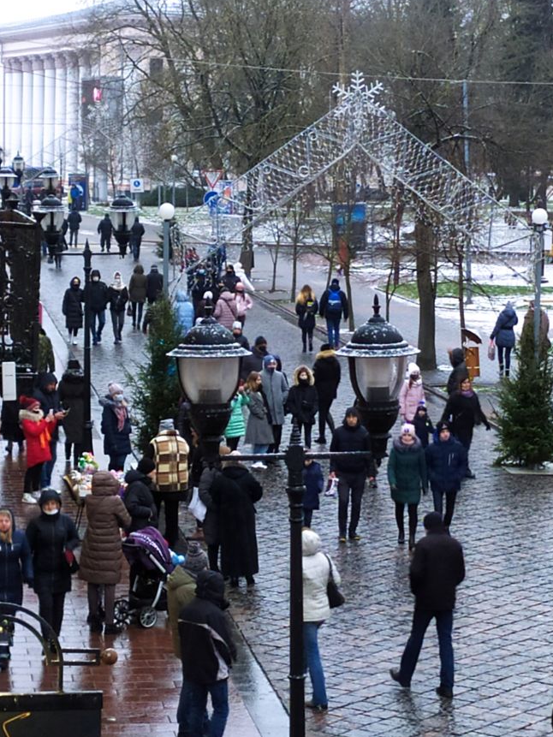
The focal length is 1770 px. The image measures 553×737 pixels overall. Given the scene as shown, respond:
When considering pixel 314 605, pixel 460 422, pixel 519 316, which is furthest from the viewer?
pixel 519 316

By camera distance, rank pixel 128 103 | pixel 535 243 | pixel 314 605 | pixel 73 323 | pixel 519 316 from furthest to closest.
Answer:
pixel 128 103 → pixel 519 316 → pixel 73 323 → pixel 535 243 → pixel 314 605

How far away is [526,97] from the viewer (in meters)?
77.3

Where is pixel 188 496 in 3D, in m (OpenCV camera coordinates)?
(-1.02, 1.49, 20.54)

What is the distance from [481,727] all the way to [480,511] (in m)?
7.90

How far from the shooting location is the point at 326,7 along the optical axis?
191 ft

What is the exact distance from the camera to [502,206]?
27998mm

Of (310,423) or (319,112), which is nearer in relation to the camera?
(310,423)

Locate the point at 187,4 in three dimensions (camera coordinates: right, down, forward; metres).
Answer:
(-2.84, -11.66, 56.65)

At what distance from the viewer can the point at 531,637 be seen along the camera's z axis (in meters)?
15.5

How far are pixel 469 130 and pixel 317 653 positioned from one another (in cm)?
2210

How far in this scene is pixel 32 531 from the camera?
14341 millimetres

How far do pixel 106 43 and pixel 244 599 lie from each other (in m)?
42.1

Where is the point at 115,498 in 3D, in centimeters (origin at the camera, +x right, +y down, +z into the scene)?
(-136, 110, 1506)

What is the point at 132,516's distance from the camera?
52.2ft

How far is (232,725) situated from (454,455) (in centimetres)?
670

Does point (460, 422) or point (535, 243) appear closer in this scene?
point (460, 422)

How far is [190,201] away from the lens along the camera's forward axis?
76906mm

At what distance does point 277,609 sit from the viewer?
54.3 feet

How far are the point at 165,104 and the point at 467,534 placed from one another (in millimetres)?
34662

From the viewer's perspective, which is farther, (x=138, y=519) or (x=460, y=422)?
(x=460, y=422)

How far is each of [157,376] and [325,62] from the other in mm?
33134

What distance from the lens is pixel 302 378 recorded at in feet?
74.6
